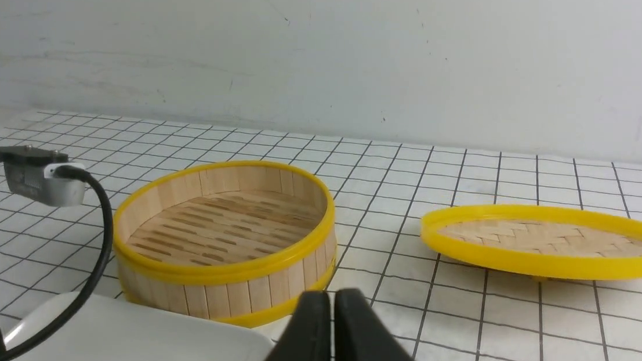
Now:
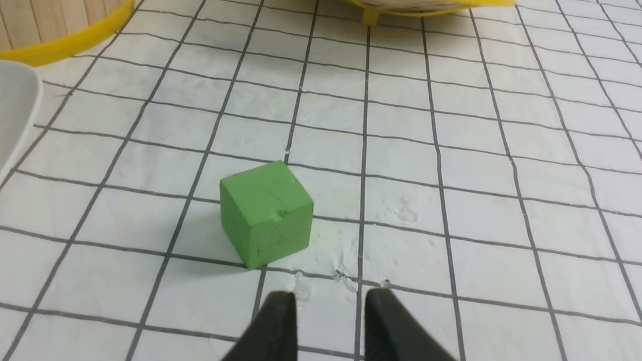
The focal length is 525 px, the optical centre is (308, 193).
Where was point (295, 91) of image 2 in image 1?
[473, 354]
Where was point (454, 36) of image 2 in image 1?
[628, 293]
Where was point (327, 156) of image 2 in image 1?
out of view
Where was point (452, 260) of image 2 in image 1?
out of view
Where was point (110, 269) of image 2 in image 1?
out of view
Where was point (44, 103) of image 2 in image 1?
hidden
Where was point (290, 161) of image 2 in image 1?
out of view
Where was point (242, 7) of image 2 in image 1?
[421, 263]
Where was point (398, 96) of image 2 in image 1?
out of view
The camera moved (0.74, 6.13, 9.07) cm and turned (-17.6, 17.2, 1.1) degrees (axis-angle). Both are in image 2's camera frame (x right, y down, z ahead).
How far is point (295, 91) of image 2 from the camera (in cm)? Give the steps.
Match in image 1: (473, 354)
Lens distortion: small
Corrected for the turn = (473, 354) rotated by (17.6, -17.2, -1.1) degrees = (307, 182)
Shift in y = 182 - 91 = 91 px
Pixels from centre = 182 - 193 = -11 px
Depth = (focal length × move down - pixels from centre × move ahead) / shift = (525 × 6.13 - (-11) × 9.07) / 91 = (3218.25 - (-99.77)) / 91 = 3318.02 / 91 = 36.5 cm
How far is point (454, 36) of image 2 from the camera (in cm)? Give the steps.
Match in image 1: (628, 293)
Lens distortion: small
Corrected for the turn = (628, 293) rotated by (17.6, -17.2, -1.1) degrees = (438, 123)
Shift in y = 123 - 36 = 87 px
Pixels from centre = 123 - 193 = -70 px
Depth = (focal length × move down - pixels from centre × move ahead) / shift = (525 × 6.13 - (-70) × 9.07) / 87 = (3218.25 - (-634.9)) / 87 = 3853.15 / 87 = 44.3 cm
